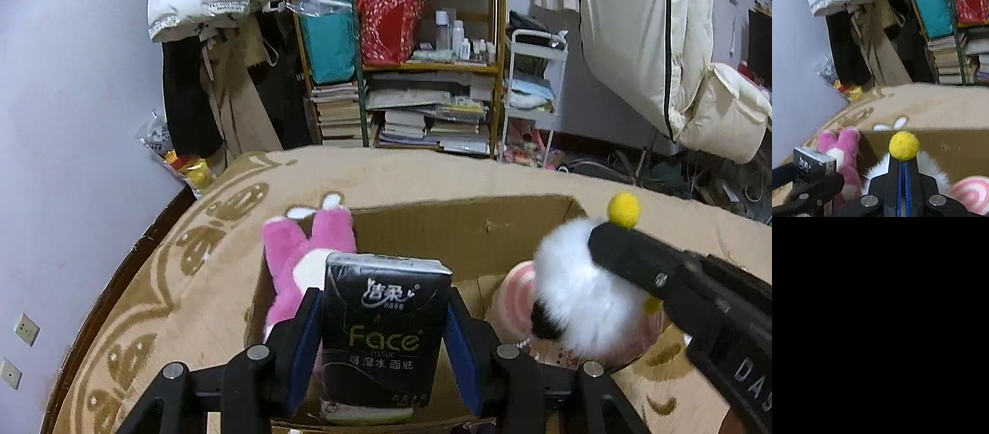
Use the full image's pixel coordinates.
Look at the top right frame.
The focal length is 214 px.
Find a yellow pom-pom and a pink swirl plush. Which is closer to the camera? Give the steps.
Yellow pom-pom: pixel (903, 146), depth ≈ 11.0 cm
Pink swirl plush: pixel (975, 194), depth ≈ 20.5 cm
Depths: 11.0 < 20.5
Closer to the camera: yellow pom-pom
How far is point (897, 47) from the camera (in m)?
1.193
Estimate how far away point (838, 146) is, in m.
0.258
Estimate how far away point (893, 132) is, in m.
0.260
